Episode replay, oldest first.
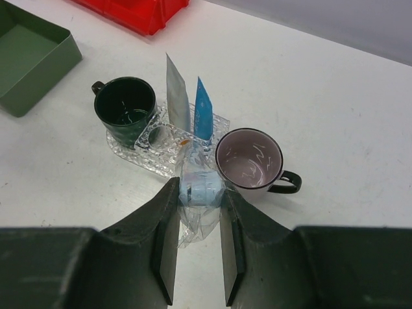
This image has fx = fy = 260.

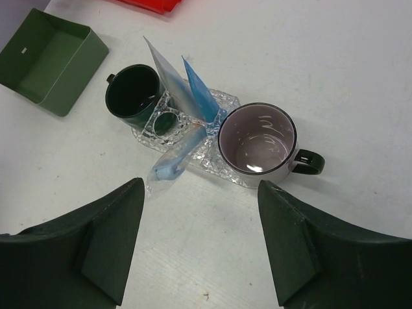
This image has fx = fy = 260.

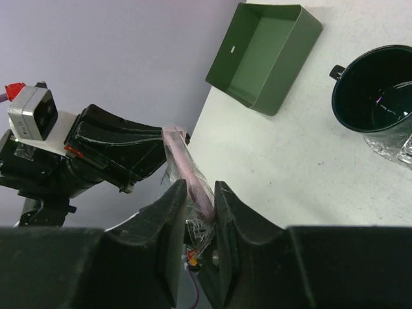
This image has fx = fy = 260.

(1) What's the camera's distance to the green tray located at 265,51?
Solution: 540 millimeters.
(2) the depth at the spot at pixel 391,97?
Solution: 306 millimeters.
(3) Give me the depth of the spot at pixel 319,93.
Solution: 407 millimeters.
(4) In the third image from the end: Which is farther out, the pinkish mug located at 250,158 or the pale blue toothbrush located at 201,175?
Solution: The pinkish mug.
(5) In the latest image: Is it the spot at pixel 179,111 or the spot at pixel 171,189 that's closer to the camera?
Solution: The spot at pixel 171,189.
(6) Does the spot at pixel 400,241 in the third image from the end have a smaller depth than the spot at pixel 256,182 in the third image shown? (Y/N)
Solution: Y.
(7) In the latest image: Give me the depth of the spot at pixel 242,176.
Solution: 521 millimeters.
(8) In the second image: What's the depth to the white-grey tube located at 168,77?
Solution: 278 millimeters.
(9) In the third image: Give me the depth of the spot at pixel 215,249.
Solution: 526 millimeters.
